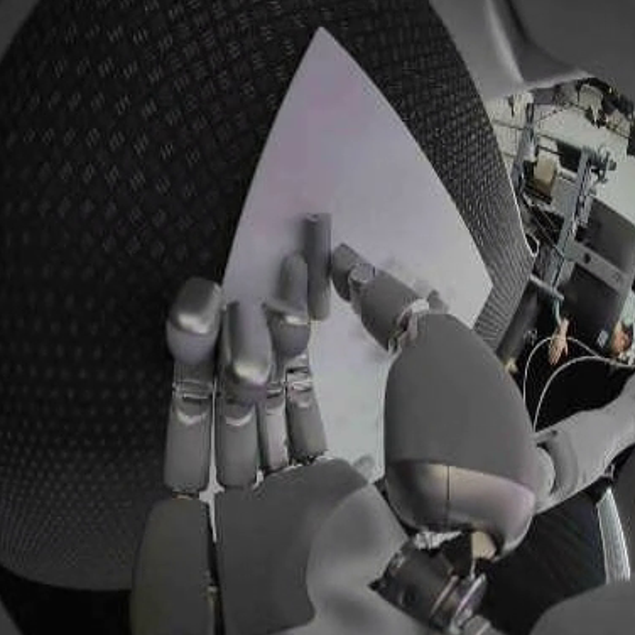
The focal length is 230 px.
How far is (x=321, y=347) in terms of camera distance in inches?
6.62

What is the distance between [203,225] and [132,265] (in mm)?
39

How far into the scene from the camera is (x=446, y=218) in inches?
7.24

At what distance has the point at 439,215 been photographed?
177mm

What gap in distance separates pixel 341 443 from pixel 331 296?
16.5 centimetres

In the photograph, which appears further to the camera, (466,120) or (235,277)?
(466,120)

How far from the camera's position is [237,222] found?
0.352ft

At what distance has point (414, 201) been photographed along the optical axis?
0.156 m

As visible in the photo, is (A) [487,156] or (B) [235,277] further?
(A) [487,156]

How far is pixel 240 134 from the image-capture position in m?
0.091

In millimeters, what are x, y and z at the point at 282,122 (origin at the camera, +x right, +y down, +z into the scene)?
(-17, -76, 95)

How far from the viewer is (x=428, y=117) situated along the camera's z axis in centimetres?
13.1

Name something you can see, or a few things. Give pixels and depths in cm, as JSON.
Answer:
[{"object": "small grey peg", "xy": [320, 264], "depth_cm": 12.8}]

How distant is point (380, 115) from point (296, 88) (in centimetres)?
5.6

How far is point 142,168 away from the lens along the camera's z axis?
0.076 m

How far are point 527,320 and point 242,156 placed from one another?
159.4cm

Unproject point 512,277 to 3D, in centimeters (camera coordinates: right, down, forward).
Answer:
(43.7, -7.8, 39.1)

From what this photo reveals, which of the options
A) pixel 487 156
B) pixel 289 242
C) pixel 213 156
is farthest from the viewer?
pixel 487 156
